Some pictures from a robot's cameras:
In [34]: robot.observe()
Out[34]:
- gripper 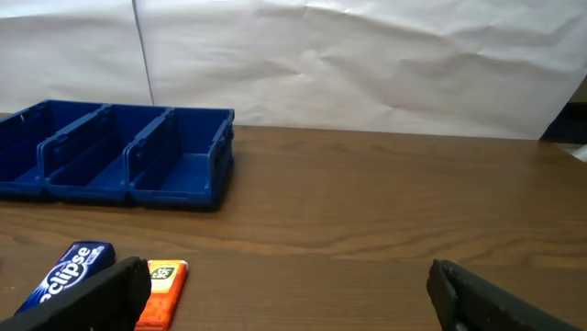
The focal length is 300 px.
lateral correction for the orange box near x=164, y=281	left
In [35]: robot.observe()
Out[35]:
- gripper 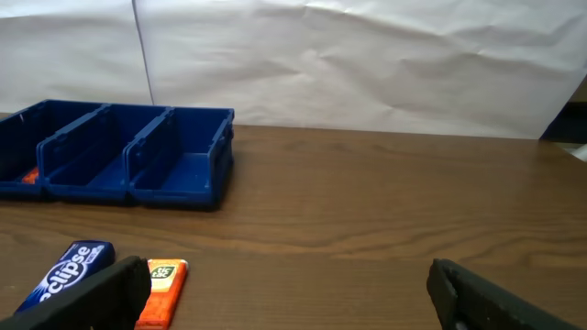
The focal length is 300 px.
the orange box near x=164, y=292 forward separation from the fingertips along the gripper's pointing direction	10.2 cm
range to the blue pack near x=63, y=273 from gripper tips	26.5 cm
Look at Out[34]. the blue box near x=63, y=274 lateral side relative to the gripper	left
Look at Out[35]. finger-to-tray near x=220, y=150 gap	30.9 cm
